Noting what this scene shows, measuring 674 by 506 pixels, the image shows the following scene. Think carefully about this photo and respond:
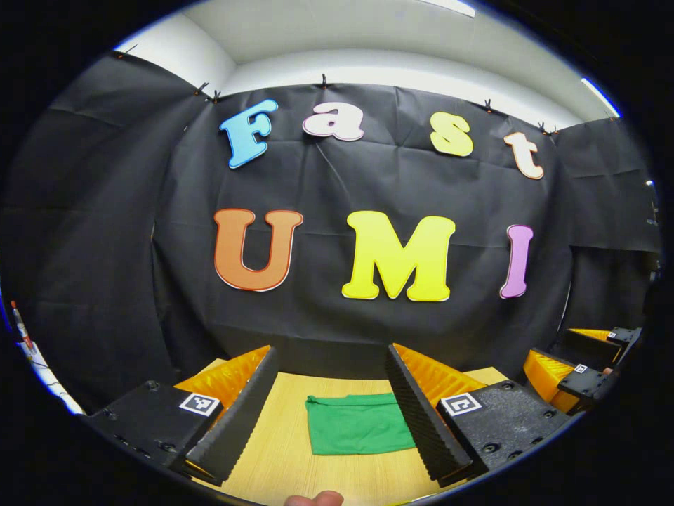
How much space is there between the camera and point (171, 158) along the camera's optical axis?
25.59 inches

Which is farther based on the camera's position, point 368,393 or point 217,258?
point 217,258

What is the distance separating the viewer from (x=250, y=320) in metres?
0.63

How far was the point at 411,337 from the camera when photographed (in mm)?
606

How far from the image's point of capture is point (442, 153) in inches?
25.77

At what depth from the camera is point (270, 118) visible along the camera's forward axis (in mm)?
683

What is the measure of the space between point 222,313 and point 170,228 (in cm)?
39.1

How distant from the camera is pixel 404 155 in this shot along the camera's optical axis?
65.6 cm

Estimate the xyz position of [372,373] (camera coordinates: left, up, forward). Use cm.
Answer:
(-11.3, -43.4, 61.4)

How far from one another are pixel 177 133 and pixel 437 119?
1.06 m

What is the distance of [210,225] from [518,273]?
1066 mm

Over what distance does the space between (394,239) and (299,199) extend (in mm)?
318

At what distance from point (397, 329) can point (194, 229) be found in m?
0.75

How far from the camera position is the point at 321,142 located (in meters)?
0.67

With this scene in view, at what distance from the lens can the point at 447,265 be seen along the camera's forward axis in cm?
61.2

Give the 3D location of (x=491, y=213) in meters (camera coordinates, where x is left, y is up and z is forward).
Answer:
(-0.527, 0.155, 0.629)

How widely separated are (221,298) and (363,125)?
818 millimetres

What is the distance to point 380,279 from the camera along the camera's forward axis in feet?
2.03

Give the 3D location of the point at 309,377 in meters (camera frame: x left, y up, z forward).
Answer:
(0.089, -0.452, 0.614)

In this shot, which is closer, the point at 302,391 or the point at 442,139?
the point at 302,391
